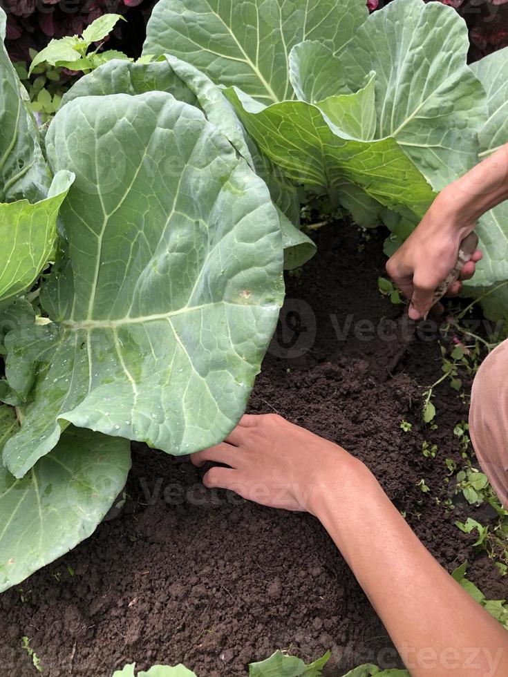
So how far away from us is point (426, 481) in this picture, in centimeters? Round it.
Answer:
Roughly 101 centimeters
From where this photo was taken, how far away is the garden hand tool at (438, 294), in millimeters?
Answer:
Roughly 1001 millimeters
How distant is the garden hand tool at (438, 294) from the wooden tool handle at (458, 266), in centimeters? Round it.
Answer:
Roughly 5 centimeters
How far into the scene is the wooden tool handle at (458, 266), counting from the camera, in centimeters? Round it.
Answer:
Roughly 96 centimeters
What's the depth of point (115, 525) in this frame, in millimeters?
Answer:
Roughly 940 millimeters
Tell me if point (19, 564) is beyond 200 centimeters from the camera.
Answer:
No
